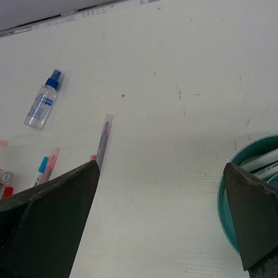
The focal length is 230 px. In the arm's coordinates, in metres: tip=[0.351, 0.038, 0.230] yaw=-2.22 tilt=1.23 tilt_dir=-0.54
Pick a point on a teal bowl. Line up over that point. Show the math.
Teal bowl: at (223, 204)
Going straight down, the gripper lands at: (205, 198)
Offset right in the image ≈ 0.029 m
Offset up in the image ≈ -0.014 m
Image right, in the arm's axes = (cos(yaw), sin(yaw)) = (cos(-2.22), sin(-2.22)) = (-0.605, -0.797)
Image up, in the arm's axes = (-sin(yaw), cos(yaw)) = (0.797, -0.605)
Move = offset right × image right + offset up × image up = 0.029 × (-0.605, -0.797) + (-0.014) × (0.797, -0.605) = (-0.029, -0.015) m
Target = tip + move = (0.351, 0.038) + (-0.029, -0.015) = (0.322, 0.023) m
Length of the move = √((-0.029)² + (-0.015)²) = 0.033 m
Already lined up (within 0.02 m)? 0.033 ≥ 0.02, so no
